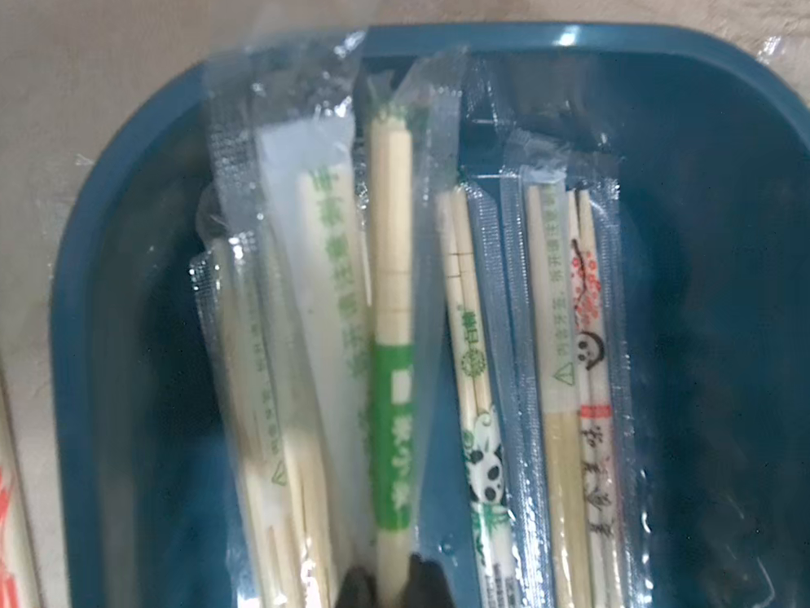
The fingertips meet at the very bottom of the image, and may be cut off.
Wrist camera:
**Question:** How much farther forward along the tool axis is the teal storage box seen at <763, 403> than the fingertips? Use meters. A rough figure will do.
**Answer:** 0.05 m

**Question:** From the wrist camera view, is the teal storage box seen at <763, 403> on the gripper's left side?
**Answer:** No

